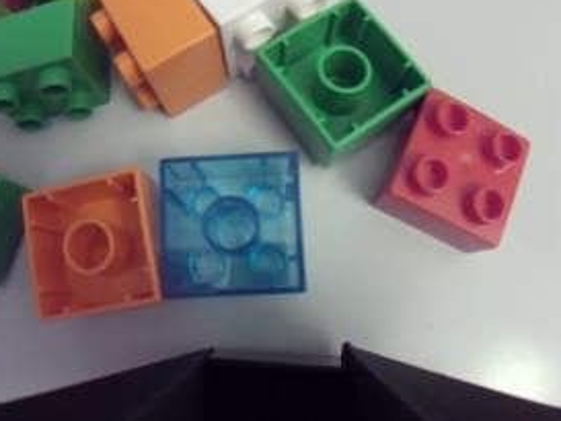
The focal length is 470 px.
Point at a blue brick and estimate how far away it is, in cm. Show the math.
Pixel: (231, 198)
Opposite edges: (160, 227), (300, 221)
Size in the image = √((300 - 160)² + (227 - 221)²) = 140 px
Real size ≈ 3.1 cm
Distance from the camera = focal length · real size / size in the image = 470 · 3.1 / 140 = 10.4 cm
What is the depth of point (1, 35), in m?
0.10
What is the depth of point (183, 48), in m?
0.10
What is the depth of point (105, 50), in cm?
12.5
